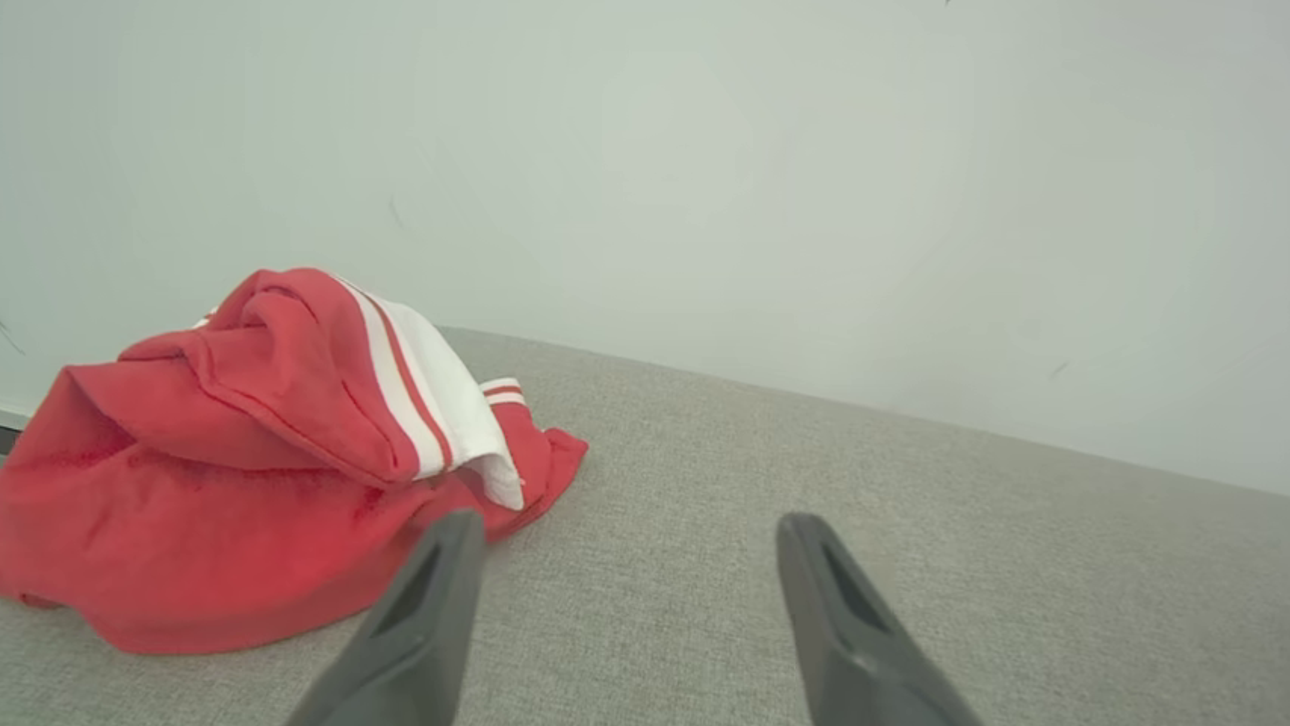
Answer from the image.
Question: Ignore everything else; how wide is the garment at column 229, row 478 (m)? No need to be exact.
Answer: My estimate is 0.10 meters.

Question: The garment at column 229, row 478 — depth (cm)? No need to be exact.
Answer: Its depth is about 22 centimeters.

